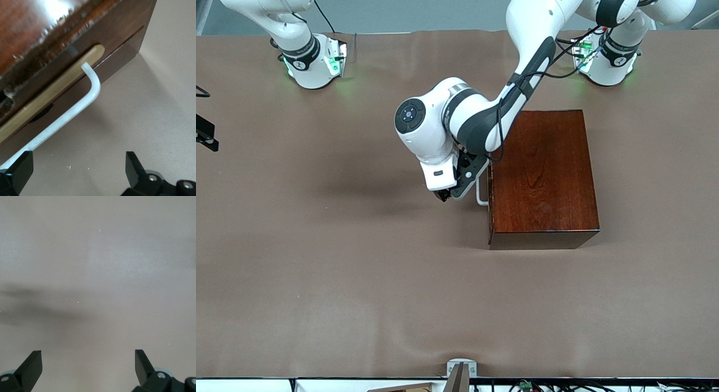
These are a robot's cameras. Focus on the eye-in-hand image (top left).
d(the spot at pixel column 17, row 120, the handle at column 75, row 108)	60 mm.
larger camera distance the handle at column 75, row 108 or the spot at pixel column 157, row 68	The spot at pixel column 157, row 68.
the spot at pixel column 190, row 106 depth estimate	276 mm.
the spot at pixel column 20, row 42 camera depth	92 mm.
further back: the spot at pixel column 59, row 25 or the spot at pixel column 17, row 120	The spot at pixel column 17, row 120.
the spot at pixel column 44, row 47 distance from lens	99 mm.
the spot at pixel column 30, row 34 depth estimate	92 mm.
